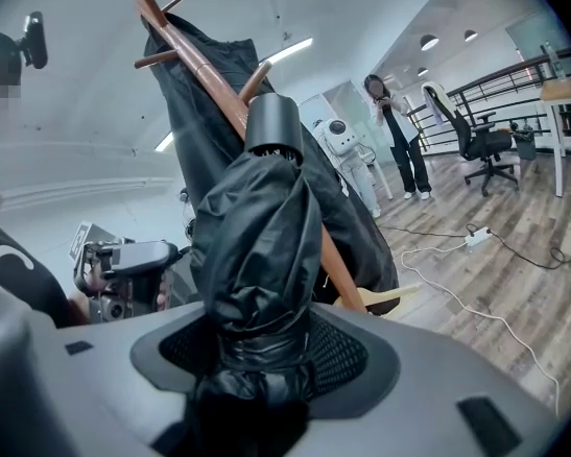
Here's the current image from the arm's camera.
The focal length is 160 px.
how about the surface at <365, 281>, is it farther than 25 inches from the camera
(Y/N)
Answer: N.
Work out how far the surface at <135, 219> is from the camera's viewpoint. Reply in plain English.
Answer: Roughly 95.8 inches from the viewpoint.
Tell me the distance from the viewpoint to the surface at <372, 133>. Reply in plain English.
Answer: 129.3 inches.
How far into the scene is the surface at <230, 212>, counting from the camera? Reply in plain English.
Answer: Maybe 3.2 inches.
